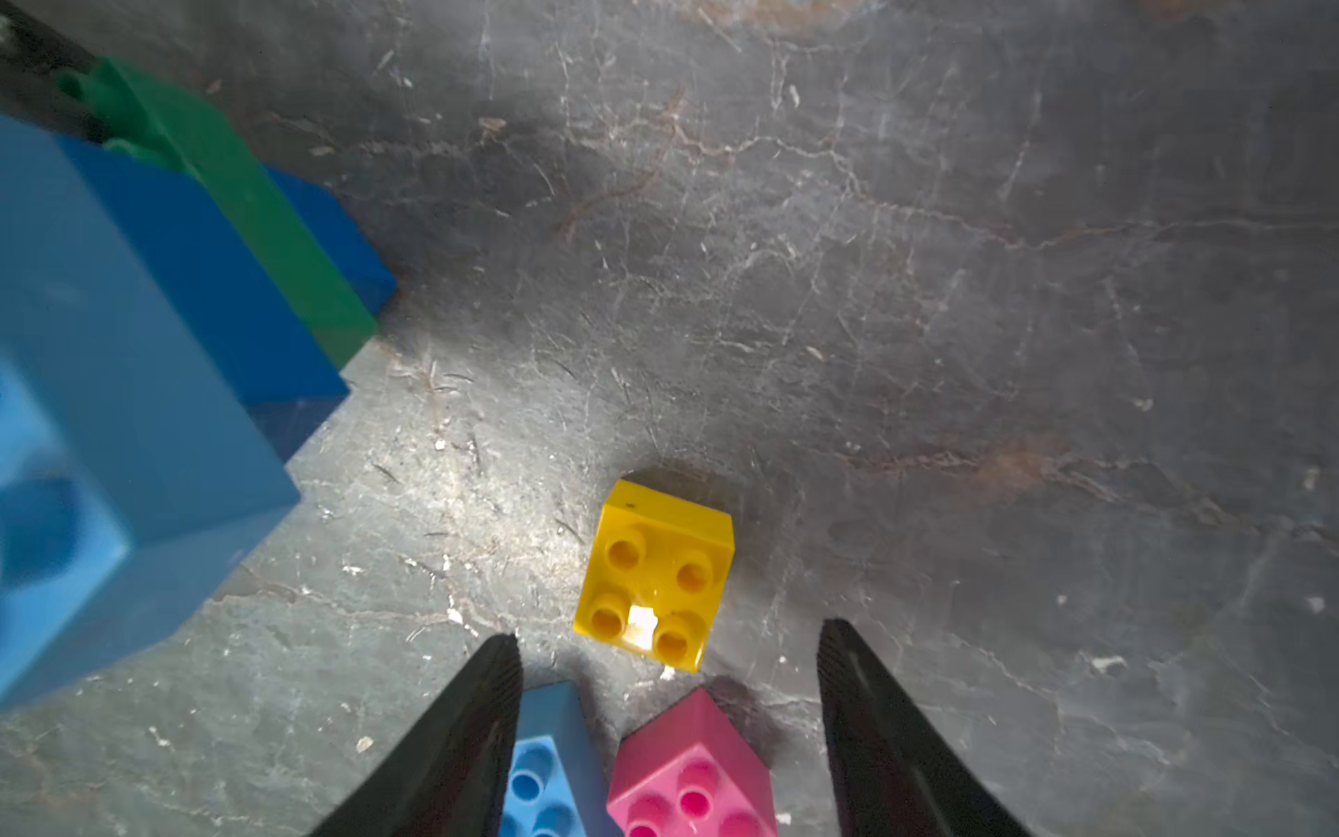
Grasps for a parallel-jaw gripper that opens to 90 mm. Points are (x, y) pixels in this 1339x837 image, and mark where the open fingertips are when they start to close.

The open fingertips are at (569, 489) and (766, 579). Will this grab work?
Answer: Yes

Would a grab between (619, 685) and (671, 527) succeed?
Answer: No

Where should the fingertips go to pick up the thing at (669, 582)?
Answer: [[622, 657], [689, 451]]

